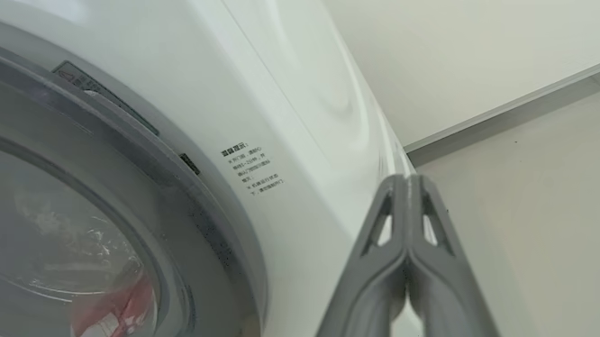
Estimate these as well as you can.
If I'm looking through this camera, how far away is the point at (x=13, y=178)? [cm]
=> 45.6 centimeters
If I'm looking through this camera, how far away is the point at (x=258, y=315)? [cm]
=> 36.9 centimeters
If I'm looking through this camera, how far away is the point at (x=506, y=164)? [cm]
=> 87.8 centimeters
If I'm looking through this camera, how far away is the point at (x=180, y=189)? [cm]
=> 32.5 centimeters
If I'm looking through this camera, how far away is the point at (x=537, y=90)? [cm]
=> 87.2 centimeters
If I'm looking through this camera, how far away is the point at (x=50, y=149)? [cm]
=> 33.3 centimeters
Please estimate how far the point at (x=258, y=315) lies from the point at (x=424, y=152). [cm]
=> 83.0 centimeters
